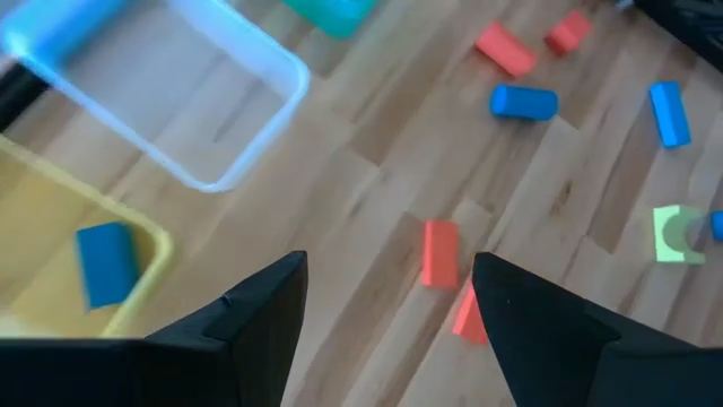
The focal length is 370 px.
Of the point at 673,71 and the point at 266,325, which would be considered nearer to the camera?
the point at 266,325

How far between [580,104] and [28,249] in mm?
548

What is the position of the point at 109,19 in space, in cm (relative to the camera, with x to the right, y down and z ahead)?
(-22.4, -16.4, 31.8)

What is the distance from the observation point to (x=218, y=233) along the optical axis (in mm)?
317

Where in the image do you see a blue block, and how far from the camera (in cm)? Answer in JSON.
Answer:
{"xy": [107, 262], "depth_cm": 27.1}

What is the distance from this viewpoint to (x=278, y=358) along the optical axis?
0.08 metres

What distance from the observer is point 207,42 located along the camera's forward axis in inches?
13.33

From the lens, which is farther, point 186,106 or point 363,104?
point 363,104

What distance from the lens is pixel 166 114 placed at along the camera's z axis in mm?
323

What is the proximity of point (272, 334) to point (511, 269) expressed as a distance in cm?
6.0

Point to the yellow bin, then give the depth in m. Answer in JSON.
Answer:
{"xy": [68, 244], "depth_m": 0.293}

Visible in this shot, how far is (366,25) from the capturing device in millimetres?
377

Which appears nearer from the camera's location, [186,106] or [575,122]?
[186,106]

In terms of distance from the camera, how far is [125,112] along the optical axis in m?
0.32

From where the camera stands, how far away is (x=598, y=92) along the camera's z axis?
0.42m

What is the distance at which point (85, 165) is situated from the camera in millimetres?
304

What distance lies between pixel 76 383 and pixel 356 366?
1.032 feet

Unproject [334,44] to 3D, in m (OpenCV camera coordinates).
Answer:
(-0.029, -0.163, 0.366)

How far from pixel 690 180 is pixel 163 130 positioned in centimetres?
57.4
